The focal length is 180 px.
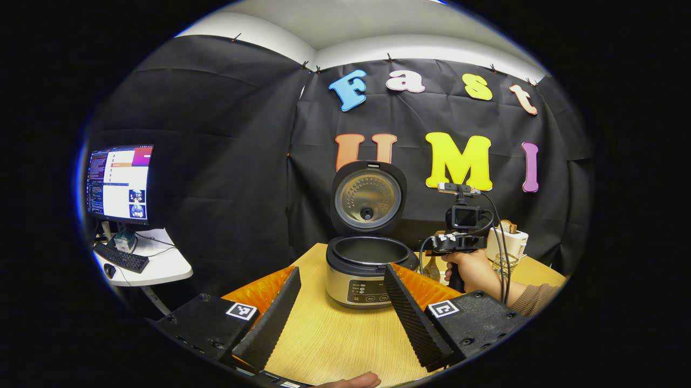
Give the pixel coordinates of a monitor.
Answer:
(120,183)

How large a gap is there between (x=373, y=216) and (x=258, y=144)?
0.720 metres

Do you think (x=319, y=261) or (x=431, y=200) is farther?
(x=431, y=200)

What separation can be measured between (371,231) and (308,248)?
57.3 centimetres

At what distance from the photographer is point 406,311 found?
0.262 ft

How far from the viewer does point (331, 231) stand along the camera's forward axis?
2.920 feet

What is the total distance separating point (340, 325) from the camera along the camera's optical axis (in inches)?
9.79

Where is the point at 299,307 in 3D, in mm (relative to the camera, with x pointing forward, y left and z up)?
(302, 102, -290)

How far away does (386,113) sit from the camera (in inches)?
30.84

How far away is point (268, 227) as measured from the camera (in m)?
0.842

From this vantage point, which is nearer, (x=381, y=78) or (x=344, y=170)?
(x=344, y=170)

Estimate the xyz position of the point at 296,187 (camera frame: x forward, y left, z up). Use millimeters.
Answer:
(914, 268, 53)

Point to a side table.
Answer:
(156,267)

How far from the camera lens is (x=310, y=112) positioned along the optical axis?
0.926 m

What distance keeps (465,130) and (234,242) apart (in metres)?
1.285

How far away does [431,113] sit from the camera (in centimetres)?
67.3

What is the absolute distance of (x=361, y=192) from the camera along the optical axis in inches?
18.72

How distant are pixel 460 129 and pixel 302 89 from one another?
3.377 ft

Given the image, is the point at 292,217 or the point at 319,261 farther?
the point at 292,217

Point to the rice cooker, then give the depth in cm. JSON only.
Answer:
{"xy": [367, 277], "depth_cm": 27.7}
